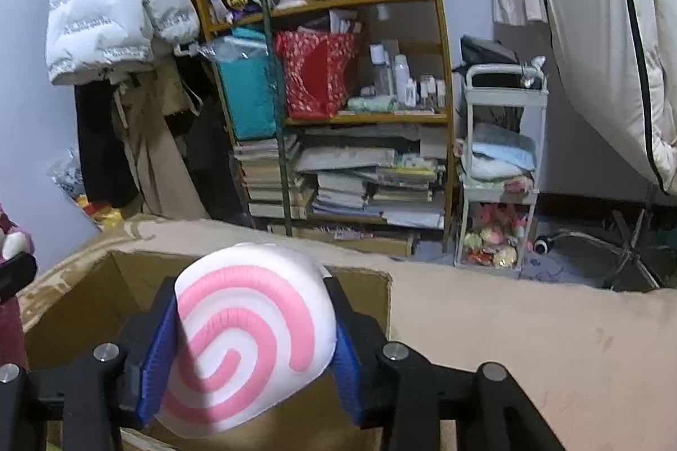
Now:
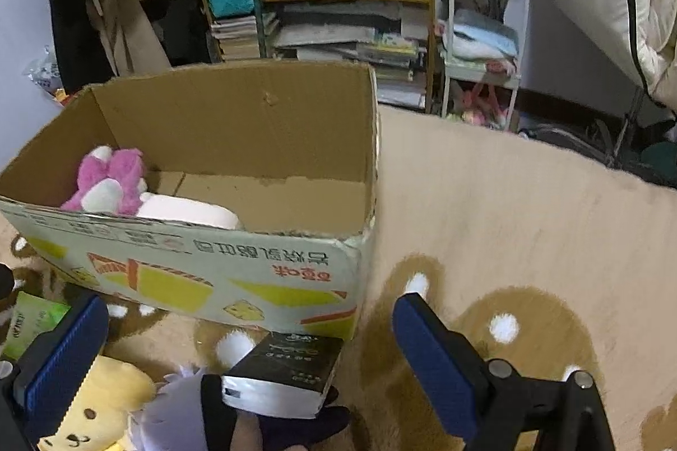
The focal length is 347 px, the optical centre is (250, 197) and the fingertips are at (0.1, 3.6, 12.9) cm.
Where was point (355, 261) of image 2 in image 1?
out of view
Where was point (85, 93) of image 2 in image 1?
[106, 258]
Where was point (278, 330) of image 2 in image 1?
out of view
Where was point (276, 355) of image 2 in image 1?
out of view
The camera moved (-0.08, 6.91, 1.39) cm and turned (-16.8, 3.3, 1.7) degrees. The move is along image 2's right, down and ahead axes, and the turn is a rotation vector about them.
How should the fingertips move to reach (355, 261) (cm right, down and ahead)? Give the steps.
Same point in image 1: out of view, so can't triangulate
Estimated depth: about 12.7 cm
Right of the camera: about 4.0 cm
Down from the camera: about 2.4 cm
From the fingertips = (right, down, depth) - fingertips = (4.0, 2.4, 12.7) - (0.1, 3.6, 12.9) = (3.9, -1.2, -0.2) cm
If I closed now, would that point be between the fingertips? maybe
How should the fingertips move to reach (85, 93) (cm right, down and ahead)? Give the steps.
Same point in image 1: (106, 258)
Lens distortion: too large to triangulate
Estimated depth: about 27.7 cm
Right of the camera: about -14.9 cm
Down from the camera: about -9.3 cm
From the fingertips = (right, down, depth) - fingertips = (-14.9, -9.3, 27.7) - (0.1, 3.6, 12.9) = (-15.0, -12.9, 14.8) cm
If I closed now, would that point be between the fingertips? no
